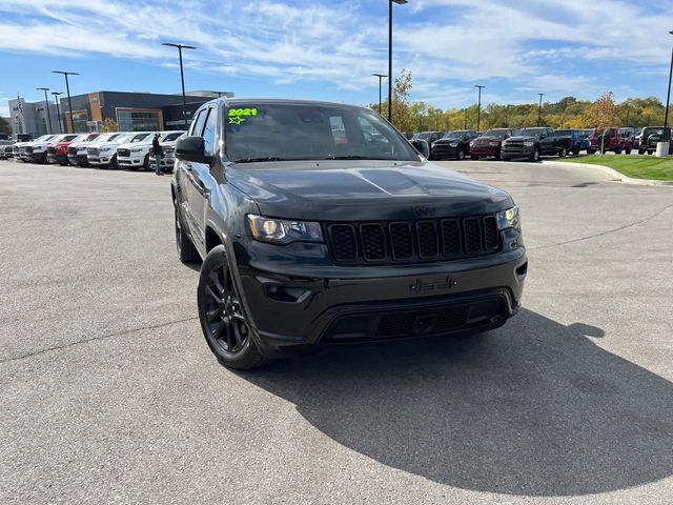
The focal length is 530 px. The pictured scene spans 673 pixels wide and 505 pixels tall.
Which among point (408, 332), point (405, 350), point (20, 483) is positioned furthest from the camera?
point (405, 350)

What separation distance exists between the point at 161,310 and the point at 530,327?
317 cm

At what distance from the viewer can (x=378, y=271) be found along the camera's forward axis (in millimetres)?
2840

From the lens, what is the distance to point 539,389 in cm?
327

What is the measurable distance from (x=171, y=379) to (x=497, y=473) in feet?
6.69

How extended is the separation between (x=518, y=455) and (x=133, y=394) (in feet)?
7.26

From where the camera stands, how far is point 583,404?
3.10 m

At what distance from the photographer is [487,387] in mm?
3293

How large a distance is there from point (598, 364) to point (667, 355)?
1.96ft

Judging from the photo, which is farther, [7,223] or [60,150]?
[60,150]

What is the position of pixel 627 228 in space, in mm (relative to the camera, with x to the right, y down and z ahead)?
(4792, -390, 8758)

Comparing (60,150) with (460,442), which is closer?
(460,442)

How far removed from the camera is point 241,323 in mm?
3412

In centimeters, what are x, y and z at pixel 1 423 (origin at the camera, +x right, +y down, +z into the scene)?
(-181, 92, 288)

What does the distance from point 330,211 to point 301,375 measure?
120 cm

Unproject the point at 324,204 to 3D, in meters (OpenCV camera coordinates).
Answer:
(-0.07, -0.26, 2.89)

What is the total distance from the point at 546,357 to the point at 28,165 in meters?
37.0

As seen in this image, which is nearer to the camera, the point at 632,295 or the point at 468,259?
the point at 468,259

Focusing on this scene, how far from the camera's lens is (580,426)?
2.86 m

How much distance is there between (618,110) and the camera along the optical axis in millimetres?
47656

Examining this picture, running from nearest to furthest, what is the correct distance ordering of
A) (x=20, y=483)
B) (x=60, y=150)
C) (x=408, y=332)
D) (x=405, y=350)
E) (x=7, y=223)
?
1. (x=20, y=483)
2. (x=408, y=332)
3. (x=405, y=350)
4. (x=7, y=223)
5. (x=60, y=150)

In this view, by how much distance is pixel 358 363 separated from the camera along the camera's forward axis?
363cm

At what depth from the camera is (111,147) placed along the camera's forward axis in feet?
91.6
